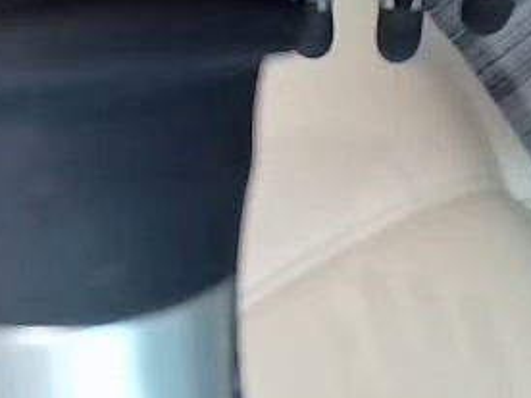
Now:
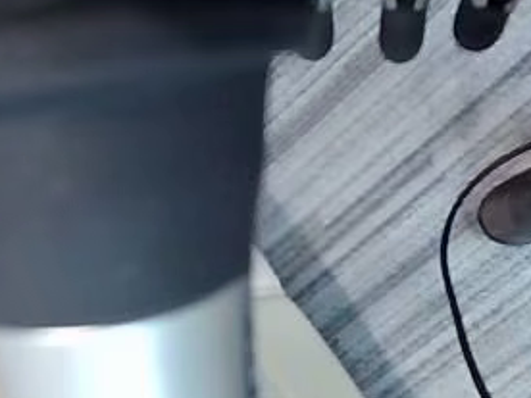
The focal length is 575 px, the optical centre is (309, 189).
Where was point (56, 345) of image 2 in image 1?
on the gripper
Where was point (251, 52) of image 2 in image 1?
on the gripper
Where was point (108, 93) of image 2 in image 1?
on the gripper
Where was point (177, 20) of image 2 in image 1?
on the gripper
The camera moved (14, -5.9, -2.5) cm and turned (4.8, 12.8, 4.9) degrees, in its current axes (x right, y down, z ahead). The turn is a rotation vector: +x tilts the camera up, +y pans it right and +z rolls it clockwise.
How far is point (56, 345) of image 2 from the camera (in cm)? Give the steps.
Match in image 1: it moves with the camera, so can't triangulate
Depth ≈ 4.9 cm
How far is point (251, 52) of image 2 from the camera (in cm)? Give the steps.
Match in image 1: it moves with the camera, so can't triangulate
Depth ≈ 4.8 cm
